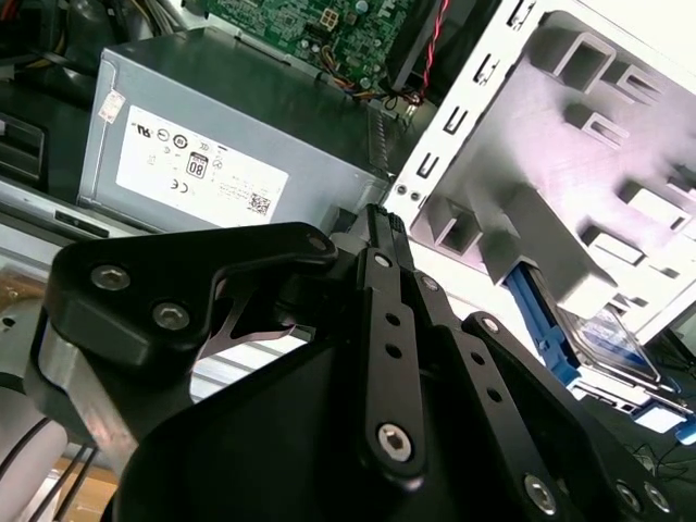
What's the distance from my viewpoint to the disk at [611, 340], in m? around 0.321 m
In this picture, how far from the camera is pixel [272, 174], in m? around 0.208 m
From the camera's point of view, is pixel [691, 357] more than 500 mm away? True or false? true
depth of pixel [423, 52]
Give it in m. around 0.175 m
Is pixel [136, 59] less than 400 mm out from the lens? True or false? true
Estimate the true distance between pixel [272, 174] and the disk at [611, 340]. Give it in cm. around 28.0 cm
